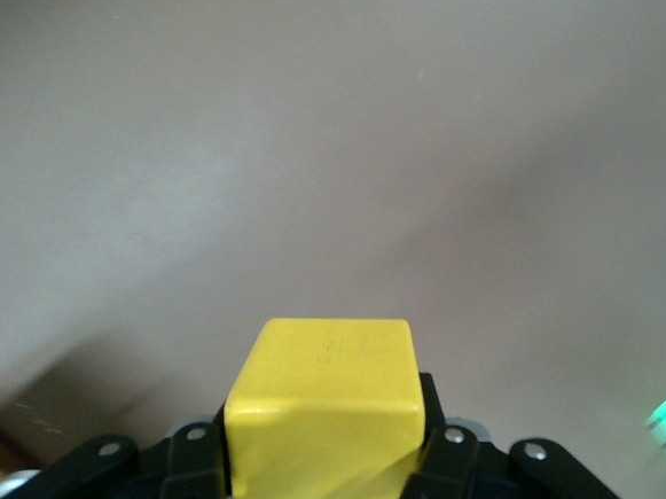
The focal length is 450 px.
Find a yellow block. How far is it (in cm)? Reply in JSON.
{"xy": [324, 413], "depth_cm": 11.3}
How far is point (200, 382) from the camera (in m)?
0.528
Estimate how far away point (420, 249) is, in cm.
51.8
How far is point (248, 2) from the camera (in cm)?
45.8
